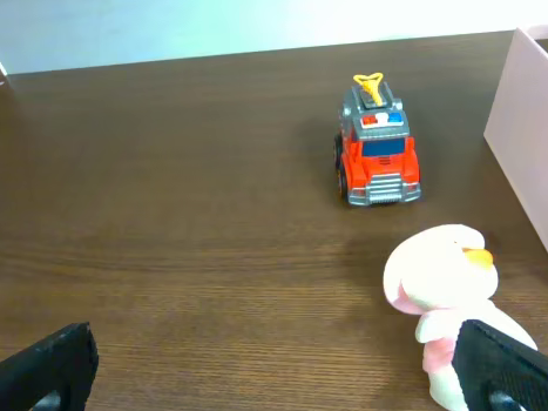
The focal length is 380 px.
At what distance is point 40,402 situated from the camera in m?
0.076

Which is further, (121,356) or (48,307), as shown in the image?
(48,307)

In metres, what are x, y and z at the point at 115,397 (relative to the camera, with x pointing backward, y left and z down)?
(-0.230, 0.096, 0.116)

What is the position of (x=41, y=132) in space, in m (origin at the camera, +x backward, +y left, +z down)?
(-0.496, 0.302, -0.095)

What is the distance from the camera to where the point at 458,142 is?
0.365 m

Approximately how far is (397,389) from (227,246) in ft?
0.525

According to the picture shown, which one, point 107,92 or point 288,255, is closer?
point 288,255

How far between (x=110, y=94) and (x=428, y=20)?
0.469m

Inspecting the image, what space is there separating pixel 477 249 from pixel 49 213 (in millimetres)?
367

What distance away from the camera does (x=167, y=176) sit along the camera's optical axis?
15.22 inches

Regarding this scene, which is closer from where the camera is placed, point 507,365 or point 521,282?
point 507,365

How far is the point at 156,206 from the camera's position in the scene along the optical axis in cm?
35.6

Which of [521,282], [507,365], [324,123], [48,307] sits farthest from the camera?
[324,123]

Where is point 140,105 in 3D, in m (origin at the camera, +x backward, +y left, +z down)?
(-0.512, 0.179, -0.134)

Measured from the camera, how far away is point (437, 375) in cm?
19.5

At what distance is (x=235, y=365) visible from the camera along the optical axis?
234 millimetres

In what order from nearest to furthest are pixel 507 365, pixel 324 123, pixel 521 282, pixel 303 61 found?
1. pixel 507 365
2. pixel 521 282
3. pixel 324 123
4. pixel 303 61

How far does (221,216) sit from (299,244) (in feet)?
0.256

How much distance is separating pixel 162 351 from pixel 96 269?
0.102m

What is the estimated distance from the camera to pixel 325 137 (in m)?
0.400

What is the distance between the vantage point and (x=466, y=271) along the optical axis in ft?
0.682

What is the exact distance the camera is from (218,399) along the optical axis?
8.70 inches

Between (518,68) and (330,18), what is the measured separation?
332mm
